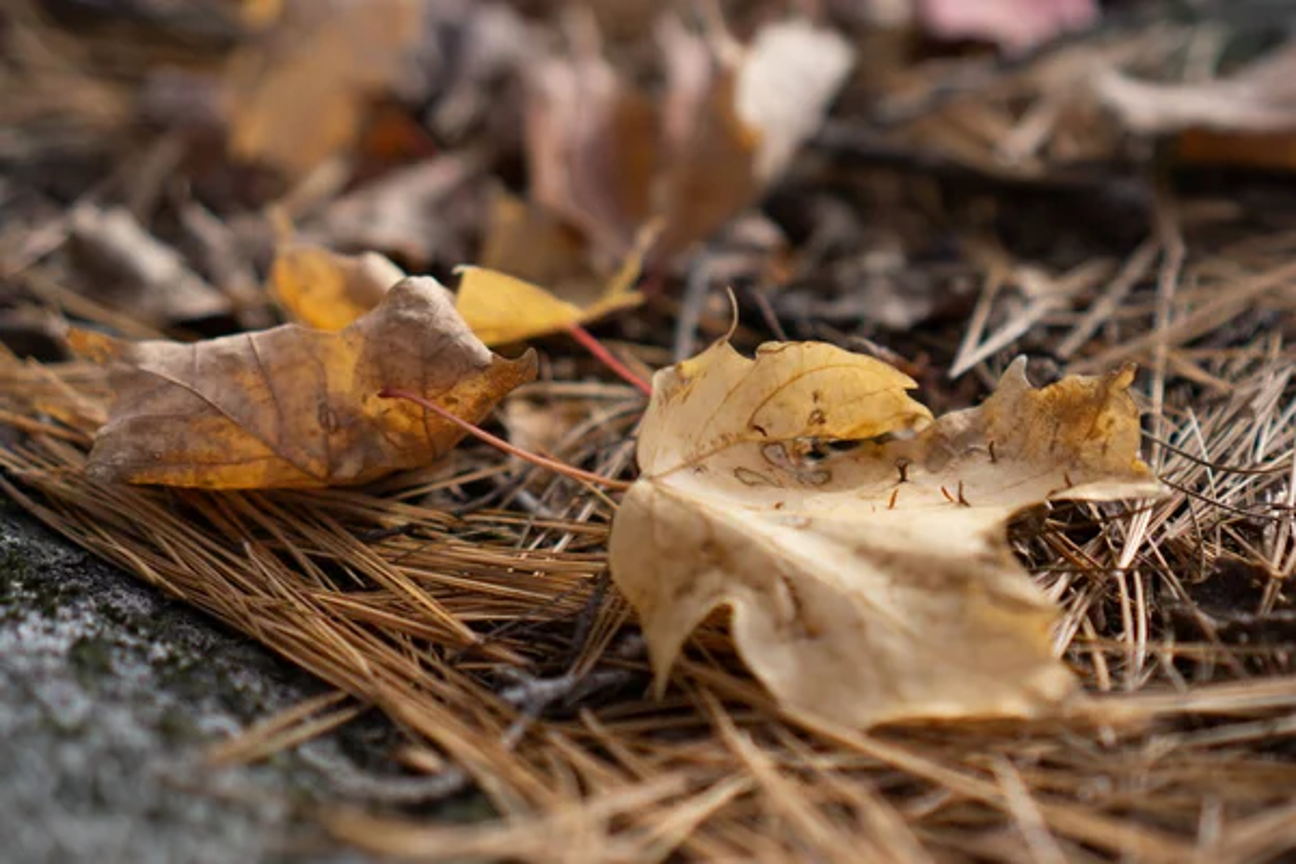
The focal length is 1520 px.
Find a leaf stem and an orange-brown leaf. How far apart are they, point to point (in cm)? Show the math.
Leaf stem: pixel (502, 443), depth: about 25.3 cm
Orange-brown leaf: pixel (299, 400), depth: about 26.2 cm
Difference across the image: about 3.7 cm
Depth difference = 26.2 - 25.3 = 0.9 cm
Distance = sqrt(difference across the image^2 + depth difference^2) = sqrt(3.7^2 + 0.9^2) = 3.8 cm
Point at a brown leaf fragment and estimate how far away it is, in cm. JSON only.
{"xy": [862, 525], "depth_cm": 23.4}
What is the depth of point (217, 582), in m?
0.256
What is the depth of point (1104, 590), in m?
0.250
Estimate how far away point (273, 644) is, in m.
0.244
